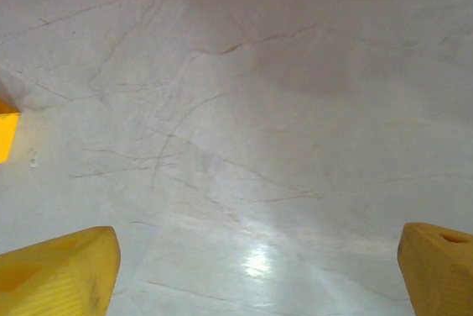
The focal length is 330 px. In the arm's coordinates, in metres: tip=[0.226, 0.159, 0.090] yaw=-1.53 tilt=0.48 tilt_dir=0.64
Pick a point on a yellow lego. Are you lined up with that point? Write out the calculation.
Yellow lego: pixel (3, 115)
Where the gripper would land: (301, 176)
Error right in the image ≈ -0.191 m
Error up in the image ≈ 0.031 m
Image right, in the arm's axes = (cos(yaw), sin(yaw)) = (cos(-1.53), sin(-1.53)) = (0.041, -0.999)
Image up, in the arm's axes = (-sin(yaw), cos(yaw)) = (0.999, 0.041)
Move = error right × image right + error up × image up = -0.191 × (0.041, -0.999) + 0.031 × (0.999, 0.041) = (0.023, 0.192) m
Goal = tip + move = (0.226, 0.159) + (0.023, 0.192) = (0.249, 0.351) m
Length of the move = √(0.023² + 0.192²) = 0.193 m
Lined up (within 0.02 m)? 0.193 ≥ 0.02, so no
